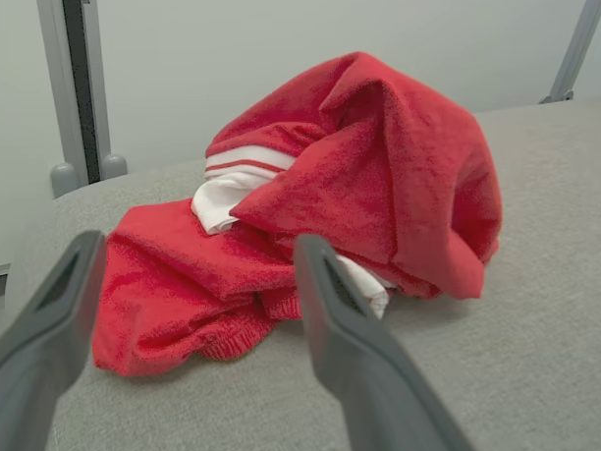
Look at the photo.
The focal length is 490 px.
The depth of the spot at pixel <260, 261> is 25.8 cm.
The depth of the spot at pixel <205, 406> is 24.8 cm.
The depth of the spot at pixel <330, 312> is 8.8 cm.
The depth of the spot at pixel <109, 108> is 67.6 cm.
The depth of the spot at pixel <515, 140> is 56.9 cm.
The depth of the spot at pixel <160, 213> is 29.7 cm.
